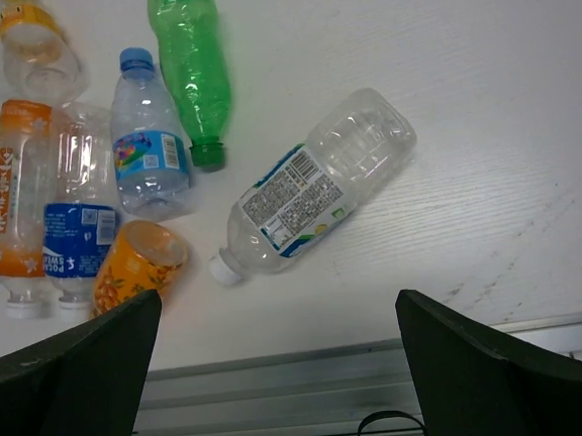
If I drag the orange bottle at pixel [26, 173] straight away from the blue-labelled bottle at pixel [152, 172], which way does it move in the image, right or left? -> left
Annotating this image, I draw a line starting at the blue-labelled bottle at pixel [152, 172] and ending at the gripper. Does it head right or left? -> right
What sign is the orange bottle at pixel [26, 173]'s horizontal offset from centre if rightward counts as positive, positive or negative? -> negative
